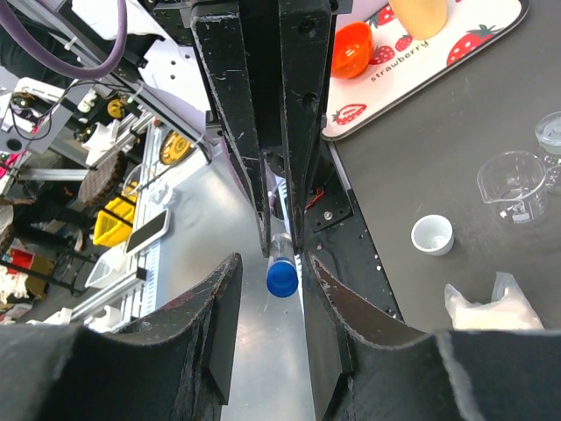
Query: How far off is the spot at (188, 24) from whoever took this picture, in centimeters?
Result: 15.9 centimeters.
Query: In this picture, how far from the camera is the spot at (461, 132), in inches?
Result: 18.6 inches.
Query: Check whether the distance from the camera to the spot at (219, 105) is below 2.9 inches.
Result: No.
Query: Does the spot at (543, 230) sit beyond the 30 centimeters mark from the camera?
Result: Yes.
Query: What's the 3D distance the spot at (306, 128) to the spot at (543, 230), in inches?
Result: 13.1 inches.
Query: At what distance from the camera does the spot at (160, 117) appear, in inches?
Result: 31.1 inches.
